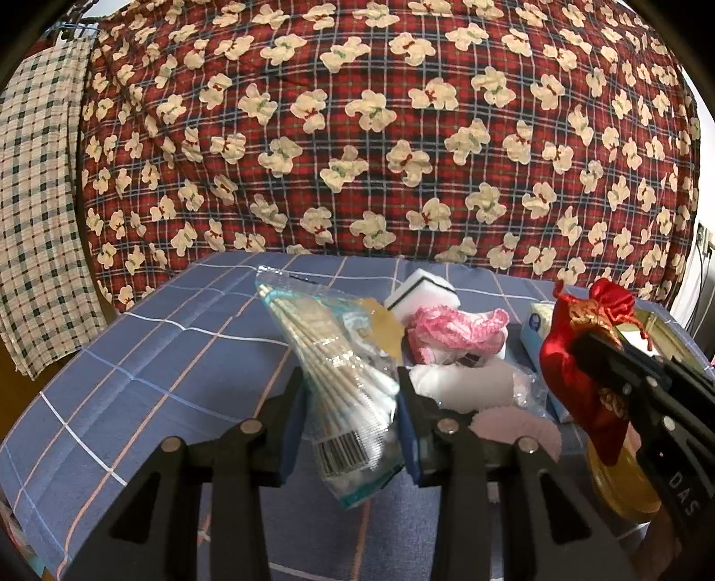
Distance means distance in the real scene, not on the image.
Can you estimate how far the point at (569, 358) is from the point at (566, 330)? Estimated: 0.7 inches.
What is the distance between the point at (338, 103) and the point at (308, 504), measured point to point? Close to 18.7 inches.
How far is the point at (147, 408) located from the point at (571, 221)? Just about 26.9 inches.
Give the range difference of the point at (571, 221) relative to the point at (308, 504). Depth difference is 9.9 inches.
